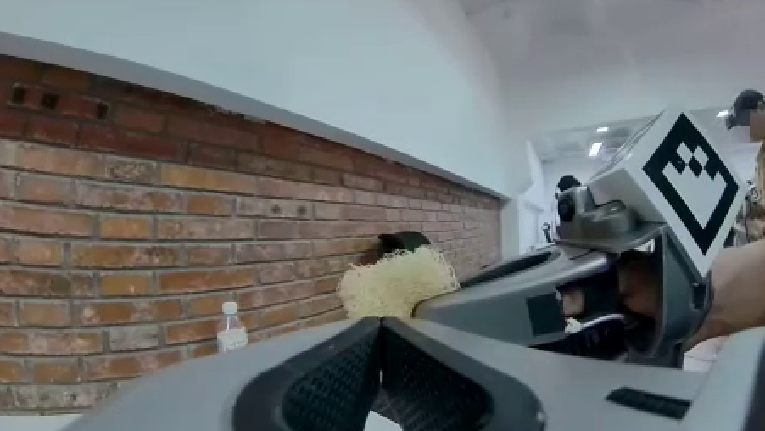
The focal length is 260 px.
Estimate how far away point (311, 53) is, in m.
0.63
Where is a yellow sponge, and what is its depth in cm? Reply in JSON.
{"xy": [389, 287], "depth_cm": 13.9}
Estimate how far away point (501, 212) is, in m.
2.66
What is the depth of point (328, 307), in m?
0.77
